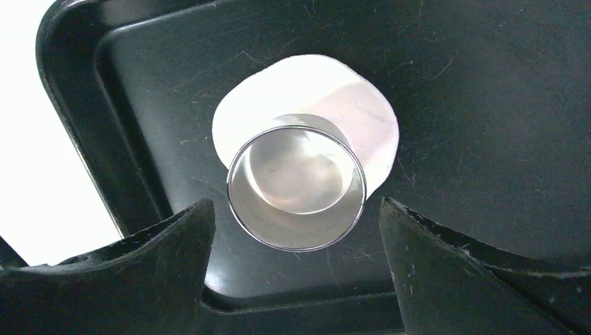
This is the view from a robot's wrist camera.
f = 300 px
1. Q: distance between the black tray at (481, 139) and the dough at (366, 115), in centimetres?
7.1 centimetres
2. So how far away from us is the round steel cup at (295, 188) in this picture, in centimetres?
18.6 centimetres
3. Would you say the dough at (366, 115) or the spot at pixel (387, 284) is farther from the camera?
the spot at pixel (387, 284)
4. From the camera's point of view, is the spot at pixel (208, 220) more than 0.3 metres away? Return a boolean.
false
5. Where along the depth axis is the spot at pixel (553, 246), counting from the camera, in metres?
0.199 metres
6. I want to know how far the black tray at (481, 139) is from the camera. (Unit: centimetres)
17.6 centimetres
